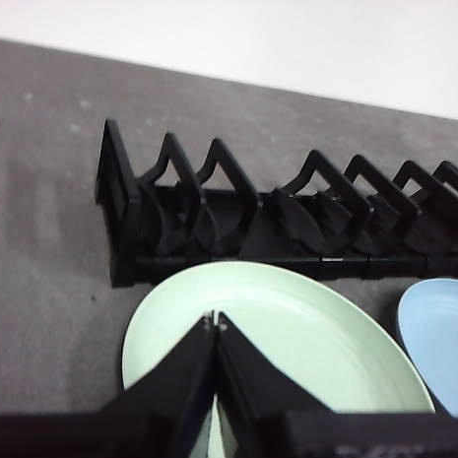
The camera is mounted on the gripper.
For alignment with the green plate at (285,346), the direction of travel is right.
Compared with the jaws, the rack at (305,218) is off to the right.
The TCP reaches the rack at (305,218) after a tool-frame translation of 3.5 inches to the right, 2.5 inches down and 11.9 inches forward.
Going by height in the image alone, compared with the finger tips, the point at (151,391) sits lower.
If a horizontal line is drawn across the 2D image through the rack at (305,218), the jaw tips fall below it.
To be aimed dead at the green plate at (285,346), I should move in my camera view down.
